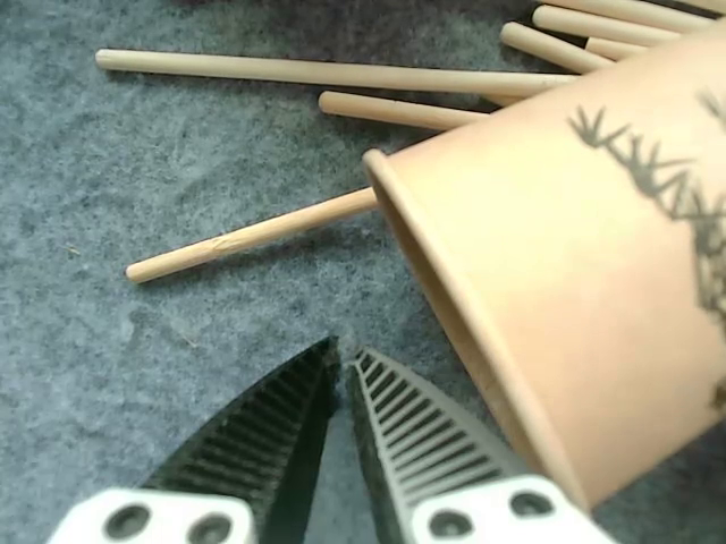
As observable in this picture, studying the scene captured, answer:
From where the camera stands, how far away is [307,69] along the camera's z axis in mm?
140

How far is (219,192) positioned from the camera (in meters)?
0.145

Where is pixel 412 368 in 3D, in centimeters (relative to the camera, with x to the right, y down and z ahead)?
(1.3, 2.6, 13.4)

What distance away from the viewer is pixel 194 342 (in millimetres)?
141

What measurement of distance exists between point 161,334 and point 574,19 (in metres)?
0.139

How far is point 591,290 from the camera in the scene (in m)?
0.063

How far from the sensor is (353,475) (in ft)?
0.438

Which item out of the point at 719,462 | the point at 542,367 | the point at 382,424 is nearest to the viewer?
the point at 542,367

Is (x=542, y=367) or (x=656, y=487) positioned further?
(x=656, y=487)

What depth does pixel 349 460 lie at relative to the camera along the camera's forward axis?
13.4 cm

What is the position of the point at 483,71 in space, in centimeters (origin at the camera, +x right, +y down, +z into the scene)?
(3.3, -5.5, 14.1)

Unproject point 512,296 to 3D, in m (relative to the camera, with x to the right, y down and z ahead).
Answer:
(0.018, 0.003, 0.063)

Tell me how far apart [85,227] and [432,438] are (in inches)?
4.59

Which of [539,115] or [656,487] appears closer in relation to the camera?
[539,115]

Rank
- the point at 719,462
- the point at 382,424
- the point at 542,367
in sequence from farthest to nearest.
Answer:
the point at 719,462
the point at 382,424
the point at 542,367

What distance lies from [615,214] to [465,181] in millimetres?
19

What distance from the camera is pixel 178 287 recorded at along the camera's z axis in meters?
0.143

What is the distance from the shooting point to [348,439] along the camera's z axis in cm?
13.3

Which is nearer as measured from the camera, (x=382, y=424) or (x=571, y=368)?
(x=571, y=368)

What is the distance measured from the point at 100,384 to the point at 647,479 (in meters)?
0.145

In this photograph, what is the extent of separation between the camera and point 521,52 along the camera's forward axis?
14.1cm

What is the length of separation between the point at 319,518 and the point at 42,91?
14.7 centimetres
